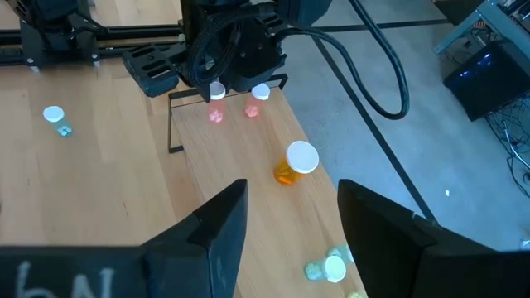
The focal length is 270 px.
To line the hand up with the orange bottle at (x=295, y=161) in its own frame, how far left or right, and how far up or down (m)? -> Right: 0.031 meters, down: 0.082 meters
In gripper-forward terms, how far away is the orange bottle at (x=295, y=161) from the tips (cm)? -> 22.0 centimeters
